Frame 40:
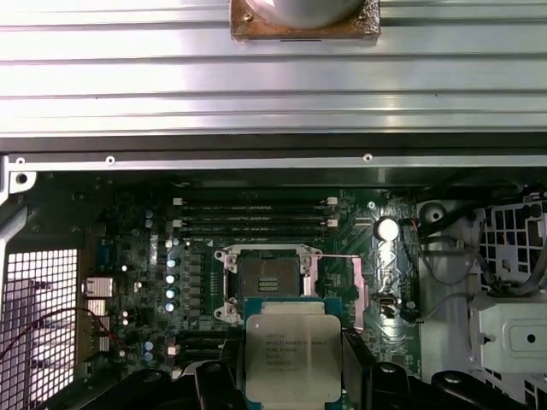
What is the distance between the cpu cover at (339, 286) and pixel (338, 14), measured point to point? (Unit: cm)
27.0 cm.
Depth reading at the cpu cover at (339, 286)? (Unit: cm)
32.0 cm.
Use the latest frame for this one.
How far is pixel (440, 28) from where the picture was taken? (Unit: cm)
35.4 cm.
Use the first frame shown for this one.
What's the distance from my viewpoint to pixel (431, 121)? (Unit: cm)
35.0 cm.
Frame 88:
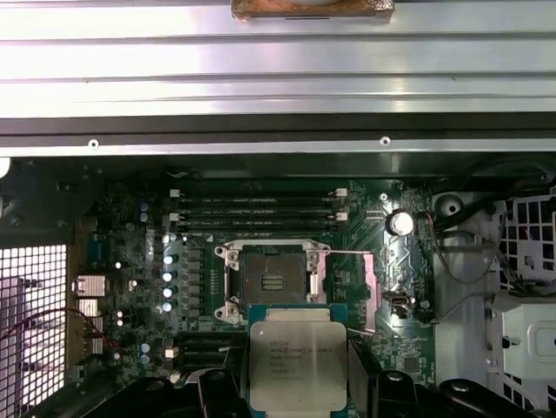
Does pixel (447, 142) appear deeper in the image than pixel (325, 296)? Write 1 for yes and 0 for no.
0
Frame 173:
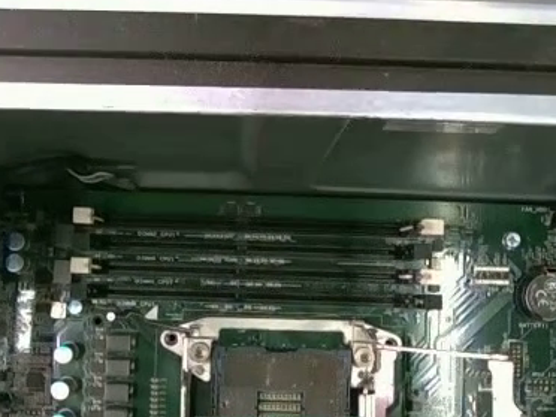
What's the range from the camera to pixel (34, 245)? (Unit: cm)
25.0 cm.
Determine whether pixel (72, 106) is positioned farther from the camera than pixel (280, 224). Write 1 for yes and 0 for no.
0
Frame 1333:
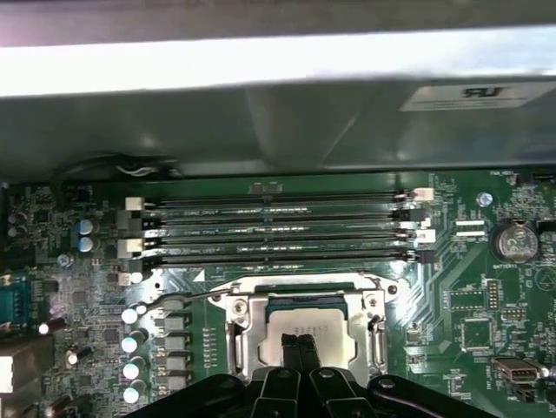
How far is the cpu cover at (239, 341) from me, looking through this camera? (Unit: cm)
17.8 cm.
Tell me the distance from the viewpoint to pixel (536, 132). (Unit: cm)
11.5 cm.
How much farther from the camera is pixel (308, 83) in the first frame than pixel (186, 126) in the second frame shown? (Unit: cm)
19.5 cm.
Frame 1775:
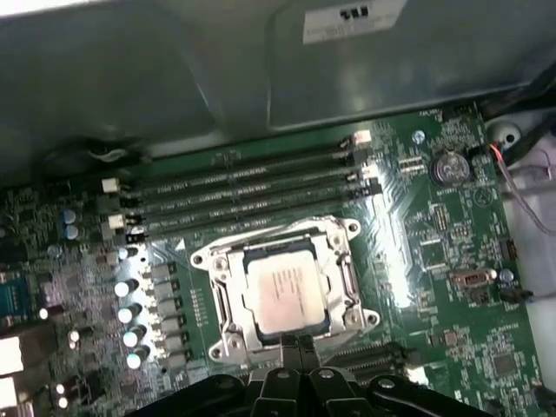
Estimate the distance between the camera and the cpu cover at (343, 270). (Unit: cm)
20.0 cm.
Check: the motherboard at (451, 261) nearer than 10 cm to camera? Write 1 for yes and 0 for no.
0
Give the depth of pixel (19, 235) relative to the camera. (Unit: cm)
20.1 cm.
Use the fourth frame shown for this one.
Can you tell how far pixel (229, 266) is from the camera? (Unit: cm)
18.4 cm.
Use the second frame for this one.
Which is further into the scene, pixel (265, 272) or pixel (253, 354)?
Pixel (265, 272).
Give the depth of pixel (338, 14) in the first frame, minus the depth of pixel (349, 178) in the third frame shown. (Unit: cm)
10.8 cm.
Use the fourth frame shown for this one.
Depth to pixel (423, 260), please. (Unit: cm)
16.7 cm.
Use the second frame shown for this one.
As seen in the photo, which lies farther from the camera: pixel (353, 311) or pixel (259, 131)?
Pixel (353, 311).
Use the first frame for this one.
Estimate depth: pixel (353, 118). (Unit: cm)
35.2 cm.
